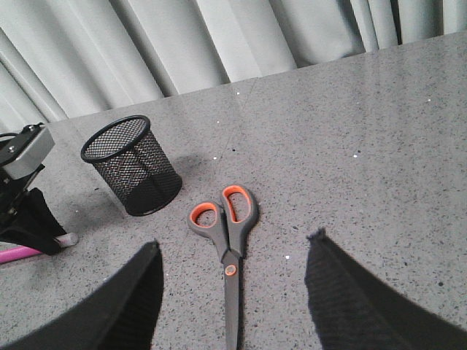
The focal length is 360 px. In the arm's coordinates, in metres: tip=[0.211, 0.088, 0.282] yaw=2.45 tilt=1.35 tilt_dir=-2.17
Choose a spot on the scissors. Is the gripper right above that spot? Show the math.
Scissors: pixel (228, 232)
Spot straight below the gripper: below the picture
Offset right in the picture ≈ -0.069 m
Offset up in the picture ≈ 0.183 m
Picture right, in the arm's axes = (cos(yaw), sin(yaw)) = (cos(2.45), sin(2.45)) = (-0.770, 0.638)
Picture up, in the arm's axes = (-sin(yaw), cos(yaw)) = (-0.638, -0.770)
Move = offset right × picture right + offset up × picture up = -0.069 × (-0.770, 0.638) + 0.183 × (-0.638, -0.770) = (-0.064, -0.185) m
New position = tip + move = (0.211, 0.088) + (-0.064, -0.185) = (0.147, -0.097) m
Length of the move = √((-0.064)² + (-0.185)²) = 0.196 m
Lined up (within 0.02 m)? 0.196 ≥ 0.02, so no
